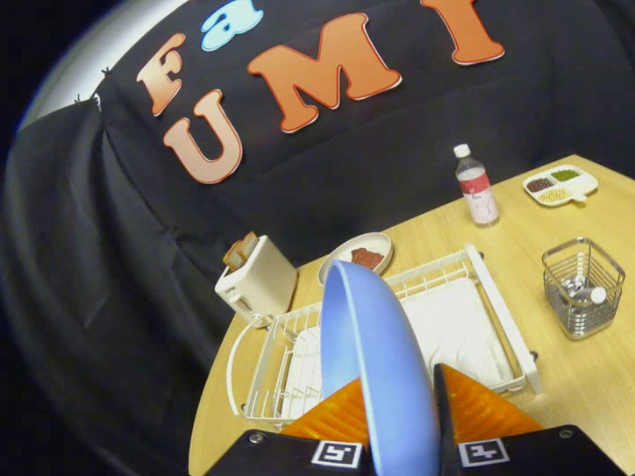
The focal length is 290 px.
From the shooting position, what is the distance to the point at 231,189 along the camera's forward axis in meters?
0.864

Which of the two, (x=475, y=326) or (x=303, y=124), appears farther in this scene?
(x=303, y=124)

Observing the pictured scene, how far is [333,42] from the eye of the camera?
0.576 m

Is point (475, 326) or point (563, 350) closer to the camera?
point (563, 350)

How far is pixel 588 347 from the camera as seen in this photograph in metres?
0.179

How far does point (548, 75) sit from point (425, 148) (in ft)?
1.457

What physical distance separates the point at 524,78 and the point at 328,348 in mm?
823

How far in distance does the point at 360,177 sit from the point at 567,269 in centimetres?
59.1

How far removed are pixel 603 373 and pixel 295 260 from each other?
886 millimetres

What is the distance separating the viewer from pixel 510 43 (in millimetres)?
452

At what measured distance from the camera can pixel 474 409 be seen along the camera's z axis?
7.6 cm

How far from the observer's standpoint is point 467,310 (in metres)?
0.354

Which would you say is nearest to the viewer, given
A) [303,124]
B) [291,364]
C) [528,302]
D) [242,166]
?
[528,302]

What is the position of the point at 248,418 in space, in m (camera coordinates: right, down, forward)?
(-0.118, 0.269, 0.310)

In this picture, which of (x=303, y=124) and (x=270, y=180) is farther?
(x=270, y=180)

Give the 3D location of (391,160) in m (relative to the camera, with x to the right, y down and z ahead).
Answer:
(0.185, -0.236, 0.717)

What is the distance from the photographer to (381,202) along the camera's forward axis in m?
0.783

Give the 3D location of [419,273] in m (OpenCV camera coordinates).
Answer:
(0.156, 0.062, 0.418)

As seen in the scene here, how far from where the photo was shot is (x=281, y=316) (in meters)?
0.497

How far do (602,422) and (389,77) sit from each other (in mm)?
832

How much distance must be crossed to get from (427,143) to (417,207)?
0.689 feet

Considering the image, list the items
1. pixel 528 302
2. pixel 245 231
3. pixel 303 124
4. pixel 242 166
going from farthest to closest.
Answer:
pixel 245 231 > pixel 242 166 > pixel 303 124 > pixel 528 302

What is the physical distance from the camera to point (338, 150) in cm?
73.6
